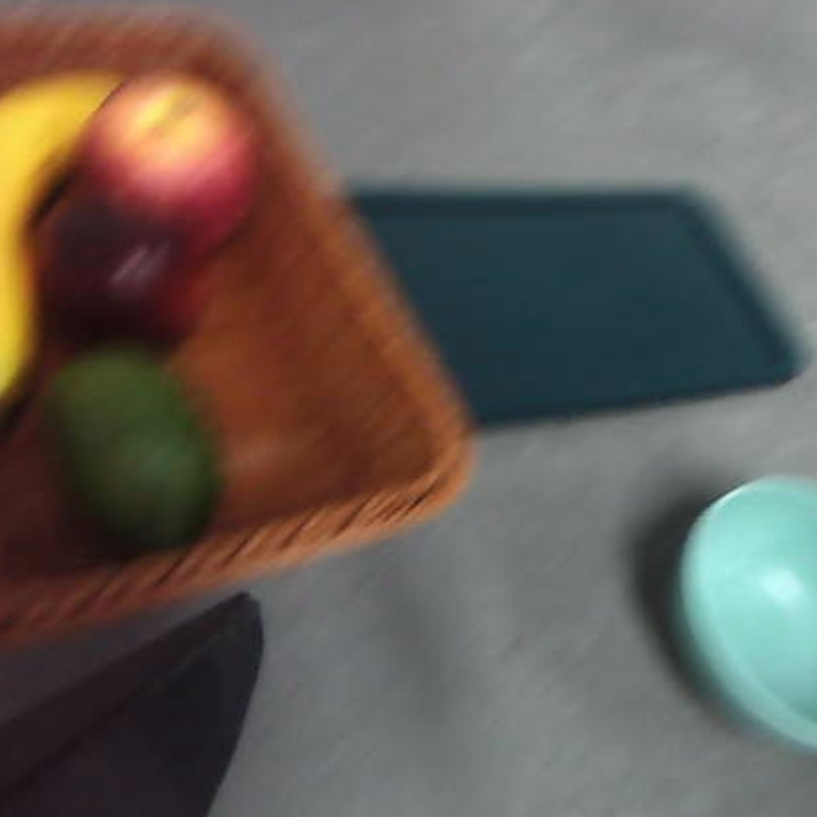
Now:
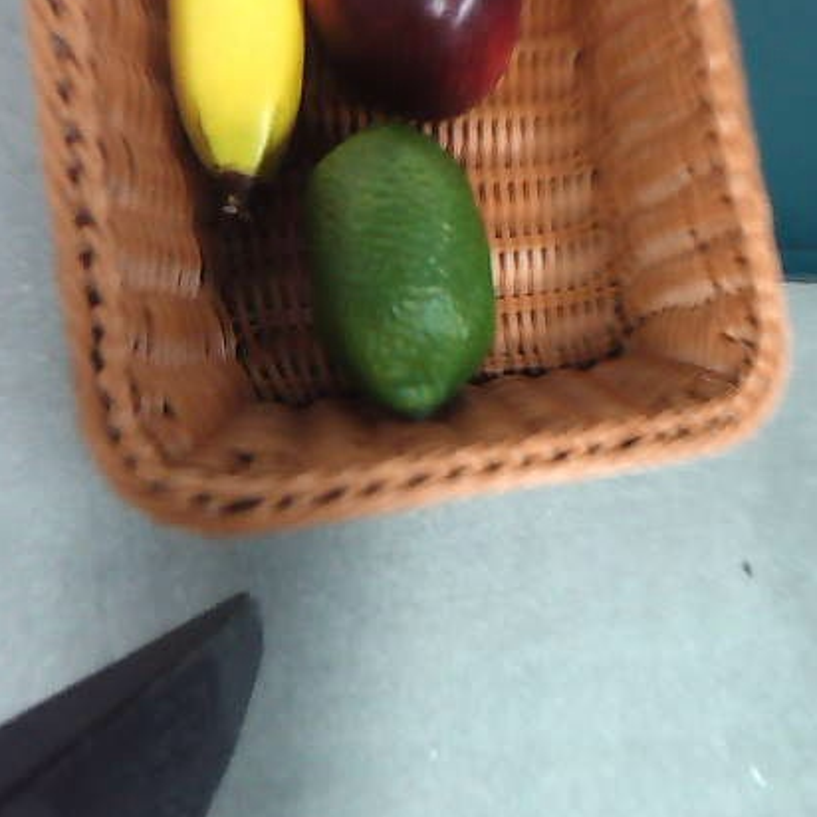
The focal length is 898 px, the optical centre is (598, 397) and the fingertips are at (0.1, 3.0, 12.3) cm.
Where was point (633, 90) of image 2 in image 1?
[307, 313]
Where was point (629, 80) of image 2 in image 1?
[303, 307]
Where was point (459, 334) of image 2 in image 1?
[191, 476]
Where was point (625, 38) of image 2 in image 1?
[291, 284]
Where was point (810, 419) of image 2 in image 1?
[534, 526]
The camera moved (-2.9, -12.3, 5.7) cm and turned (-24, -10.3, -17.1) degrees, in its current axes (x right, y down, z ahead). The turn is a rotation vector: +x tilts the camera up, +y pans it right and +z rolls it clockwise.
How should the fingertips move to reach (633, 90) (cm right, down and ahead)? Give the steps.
In image 1: (307, 313)
Lens distortion: small
Without the rotation = (307, 313) rotated by (24, 10.3, 17.1) degrees = (548, -163)
Shift in y = -163 - 90 = -253 px
Pixels from centre = -163 - 397 = -560 px
Depth = (focal length * move down - pixels from centre * move ahead) / shift = (898 * (-12.3) - (-560) * 5.7) / (-253) = (-11045.4 - (-3192)) / (-253) = -7853.4 / (-253) = 31.0 cm
Right of the camera = (x - centre x) * depth / focal length = (633 - 598) * 31.0 / 898 = 1.2 cm
Down from the camera = (y - centre y) * depth / focal length = (90 - 397) * 31.0 / 898 = -10.6 cm
From the fingertips = (right, down, depth) - fingertips = (1.2, -10.6, 31.0) - (0.1, 3.0, 12.3) = (1.1, -13.6, 18.7) cm
Between the fingers? no
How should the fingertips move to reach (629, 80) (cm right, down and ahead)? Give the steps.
In image 1: (303, 307)
Lens distortion: small
Without the rotation = (303, 307) rotated by (24, 10.3, 17.1) degrees = (545, -172)
Shift in y = -172 - 80 = -252 px
Pixels from centre = -172 - 397 = -569 px
Depth = (focal length * move down - pixels from centre * move ahead) / shift = (898 * (-12.3) - (-569) * 5.7) / (-252) = (-11045.4 - (-3243.3)) / (-252) = -7802.1 / (-252) = 31.0 cm
Right of the camera = (x - centre x) * depth / focal length = (629 - 598) * 31.0 / 898 = 1.1 cm
Down from the camera = (y - centre y) * depth / focal length = (80 - 397) * 31.0 / 898 = -10.9 cm
From the fingertips = (right, down, depth) - fingertips = (1.1, -10.9, 31.0) - (0.1, 3.0, 12.3) = (1.0, -13.9, 18.7) cm
Between the fingers? no
